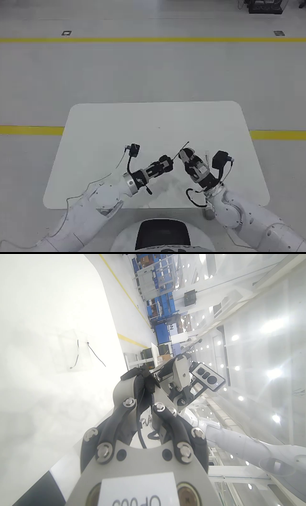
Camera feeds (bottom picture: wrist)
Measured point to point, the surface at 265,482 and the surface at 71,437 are 5608 mm apart.
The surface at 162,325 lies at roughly 5775 mm from the camera.
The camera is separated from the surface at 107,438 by 67 mm.
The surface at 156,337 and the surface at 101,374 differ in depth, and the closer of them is the surface at 101,374.
